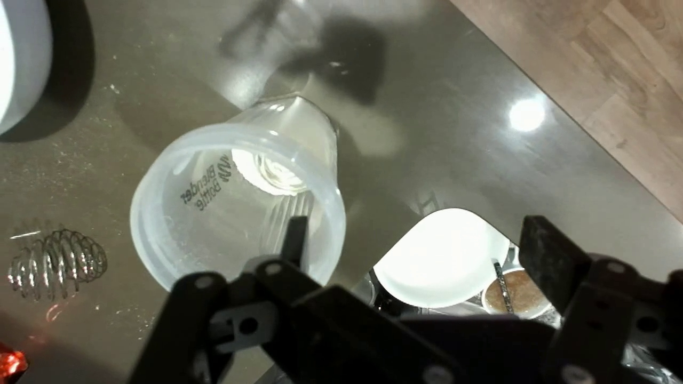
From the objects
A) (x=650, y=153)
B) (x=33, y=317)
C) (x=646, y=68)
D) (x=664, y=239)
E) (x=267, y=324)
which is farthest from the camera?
(x=650, y=153)

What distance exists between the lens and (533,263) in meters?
0.150

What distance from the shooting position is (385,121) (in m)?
0.280

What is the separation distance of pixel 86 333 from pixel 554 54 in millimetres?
1250

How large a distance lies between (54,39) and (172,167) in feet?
0.585

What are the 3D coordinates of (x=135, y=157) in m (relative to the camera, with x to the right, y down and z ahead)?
(-0.160, -0.028, 0.302)

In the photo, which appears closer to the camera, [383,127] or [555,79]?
[383,127]

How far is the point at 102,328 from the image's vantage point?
0.383 meters

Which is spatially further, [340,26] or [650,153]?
[650,153]

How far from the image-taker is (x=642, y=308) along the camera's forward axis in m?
0.112

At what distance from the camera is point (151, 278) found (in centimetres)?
35.3

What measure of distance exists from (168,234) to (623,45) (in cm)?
134.9

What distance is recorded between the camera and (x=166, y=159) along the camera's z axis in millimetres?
165

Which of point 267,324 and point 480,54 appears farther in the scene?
point 480,54

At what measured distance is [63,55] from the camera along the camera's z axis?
27.0 centimetres

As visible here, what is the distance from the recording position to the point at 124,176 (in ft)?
1.016

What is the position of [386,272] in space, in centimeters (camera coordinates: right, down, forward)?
(5.0, 9.4, 46.5)

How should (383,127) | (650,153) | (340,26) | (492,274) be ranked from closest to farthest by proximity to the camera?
(340,26)
(383,127)
(492,274)
(650,153)

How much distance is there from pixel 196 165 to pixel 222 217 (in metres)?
0.039

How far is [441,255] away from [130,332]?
340 mm

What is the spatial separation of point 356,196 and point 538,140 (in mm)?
138

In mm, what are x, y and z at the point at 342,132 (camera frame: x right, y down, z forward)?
(-1, -45, 285)

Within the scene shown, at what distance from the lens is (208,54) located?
0.870 feet
